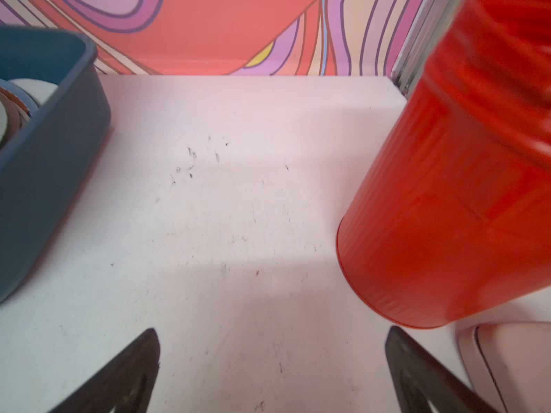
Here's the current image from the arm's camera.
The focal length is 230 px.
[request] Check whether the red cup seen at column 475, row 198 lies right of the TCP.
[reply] Yes
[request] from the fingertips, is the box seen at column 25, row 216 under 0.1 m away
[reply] No
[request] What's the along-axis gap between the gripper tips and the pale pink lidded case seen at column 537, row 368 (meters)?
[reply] I'd say 0.021 m.
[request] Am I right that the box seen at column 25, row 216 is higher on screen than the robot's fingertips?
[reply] Yes.
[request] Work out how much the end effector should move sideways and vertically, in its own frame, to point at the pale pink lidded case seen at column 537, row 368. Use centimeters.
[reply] The gripper should go 15.1 cm to the right and 5.0 cm down.
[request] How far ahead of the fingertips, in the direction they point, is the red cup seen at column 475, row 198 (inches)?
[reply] Roughly 0.7 in.
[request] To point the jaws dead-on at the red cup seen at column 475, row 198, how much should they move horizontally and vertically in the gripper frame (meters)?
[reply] In the gripper frame, pointing the fingers straight at the red cup seen at column 475, row 198 calls for a shift of 0.074 m to the right and 0.052 m up.
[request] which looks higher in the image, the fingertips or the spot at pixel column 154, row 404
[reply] In the image, the fingertips appear higher than the spot at pixel column 154, row 404.
